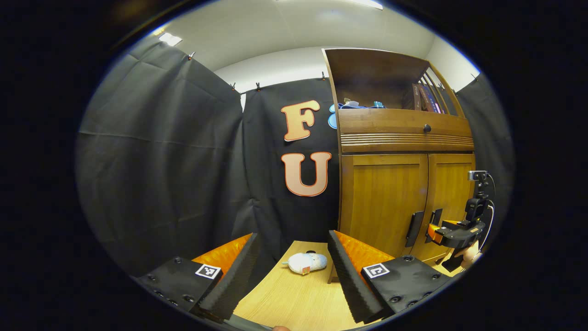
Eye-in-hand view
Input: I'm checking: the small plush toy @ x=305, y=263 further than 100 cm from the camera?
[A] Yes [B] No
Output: [B]
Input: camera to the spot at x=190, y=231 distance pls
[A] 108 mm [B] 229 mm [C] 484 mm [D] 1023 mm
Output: [C]
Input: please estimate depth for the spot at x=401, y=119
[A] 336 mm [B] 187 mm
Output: [A]
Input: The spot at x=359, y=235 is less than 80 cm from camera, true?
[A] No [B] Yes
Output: [B]
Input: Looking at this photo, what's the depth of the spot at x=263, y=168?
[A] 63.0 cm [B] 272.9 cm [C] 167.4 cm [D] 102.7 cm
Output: [D]
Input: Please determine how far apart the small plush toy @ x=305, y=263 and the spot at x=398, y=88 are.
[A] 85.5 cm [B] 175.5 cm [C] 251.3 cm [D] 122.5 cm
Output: [D]
